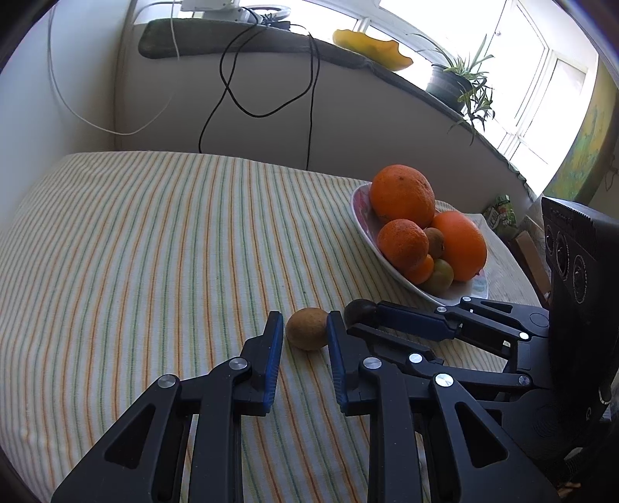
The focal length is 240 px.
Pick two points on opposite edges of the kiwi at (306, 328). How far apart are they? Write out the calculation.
Actual size ≈ 2.5 cm
Opposite edges: (306, 307), (306, 351)
Size in the image = 351 − 307 = 44 px
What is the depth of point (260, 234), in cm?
18.7
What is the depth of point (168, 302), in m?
0.124
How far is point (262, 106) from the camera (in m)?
0.366
